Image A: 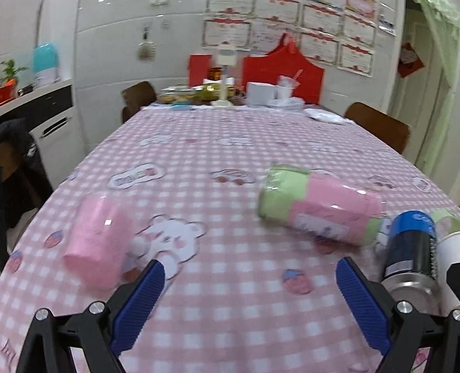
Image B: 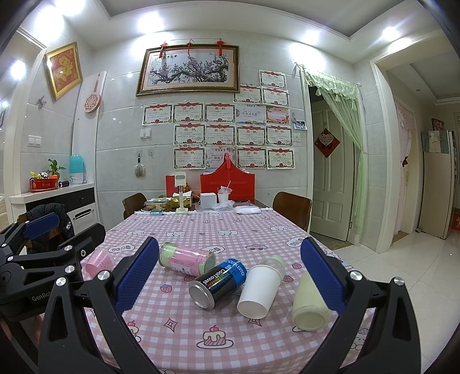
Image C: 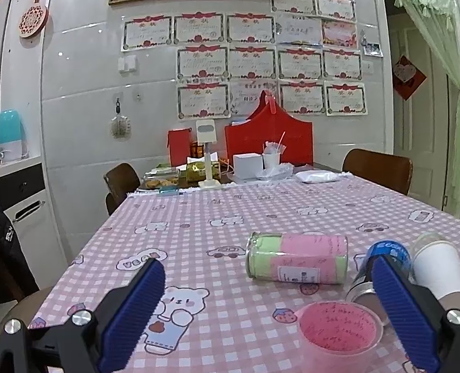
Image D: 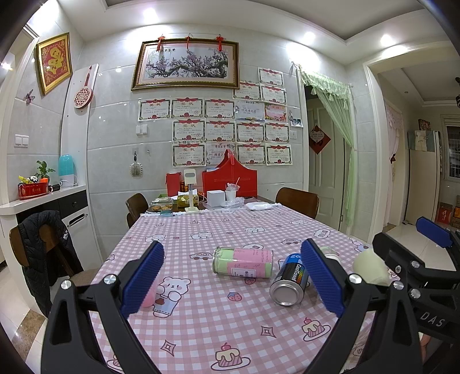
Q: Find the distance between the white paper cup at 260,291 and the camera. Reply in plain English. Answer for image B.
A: 25.7 cm or so.
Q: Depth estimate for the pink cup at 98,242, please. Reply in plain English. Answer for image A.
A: Somewhere near 14.9 cm.
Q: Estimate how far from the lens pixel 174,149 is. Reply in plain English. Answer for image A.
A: I'd estimate 42.4 cm.
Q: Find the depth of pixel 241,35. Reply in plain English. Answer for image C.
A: About 132.5 cm from the camera.
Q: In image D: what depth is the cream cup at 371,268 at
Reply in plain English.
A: Maybe 24.6 cm.
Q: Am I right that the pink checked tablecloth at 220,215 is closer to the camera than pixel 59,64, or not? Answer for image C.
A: yes
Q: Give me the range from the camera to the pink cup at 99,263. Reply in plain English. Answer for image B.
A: I'd estimate 30.6 cm.
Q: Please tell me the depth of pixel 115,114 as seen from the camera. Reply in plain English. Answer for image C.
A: That's 134.5 cm.
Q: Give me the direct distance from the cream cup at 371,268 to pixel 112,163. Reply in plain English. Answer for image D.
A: The distance is about 167.1 cm.
